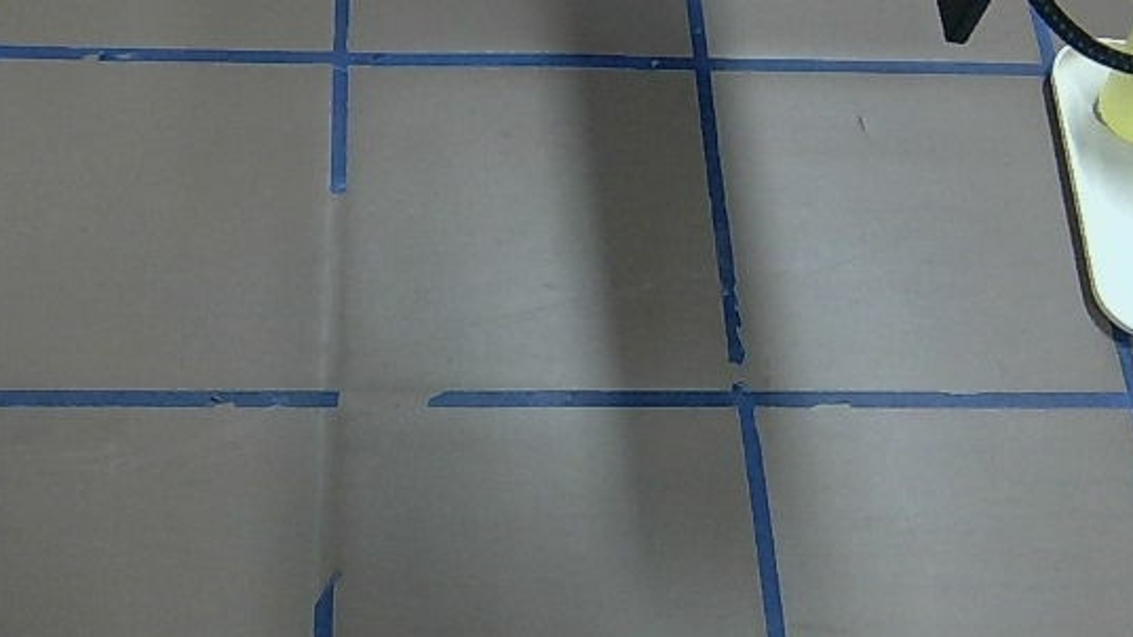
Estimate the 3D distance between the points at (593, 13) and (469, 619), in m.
0.413
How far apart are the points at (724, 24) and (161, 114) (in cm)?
38.1
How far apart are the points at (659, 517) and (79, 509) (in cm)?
32.4
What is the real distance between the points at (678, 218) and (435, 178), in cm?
15.5
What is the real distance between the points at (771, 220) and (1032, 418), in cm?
19.3
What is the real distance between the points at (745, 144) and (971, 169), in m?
0.147
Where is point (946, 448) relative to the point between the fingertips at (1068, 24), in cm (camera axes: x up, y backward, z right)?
-21.6, -29.9, 5.4
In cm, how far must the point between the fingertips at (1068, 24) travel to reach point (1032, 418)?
38.1
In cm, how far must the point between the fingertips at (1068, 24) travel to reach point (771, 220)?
38.3
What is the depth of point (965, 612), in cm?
80.8
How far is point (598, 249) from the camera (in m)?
0.908
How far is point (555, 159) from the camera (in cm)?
94.0
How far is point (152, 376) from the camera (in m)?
0.855
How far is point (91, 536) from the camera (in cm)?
80.5
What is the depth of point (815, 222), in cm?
93.2
